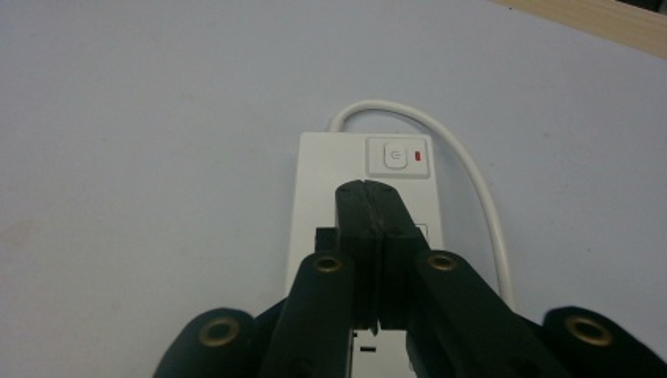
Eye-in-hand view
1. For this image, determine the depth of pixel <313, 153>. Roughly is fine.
about 21 centimetres
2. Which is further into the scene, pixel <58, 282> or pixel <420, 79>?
pixel <420, 79>
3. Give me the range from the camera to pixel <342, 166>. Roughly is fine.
about 21 centimetres
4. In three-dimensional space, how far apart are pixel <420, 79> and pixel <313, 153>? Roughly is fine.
about 12 centimetres
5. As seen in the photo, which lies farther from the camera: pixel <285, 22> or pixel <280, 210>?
pixel <285, 22>
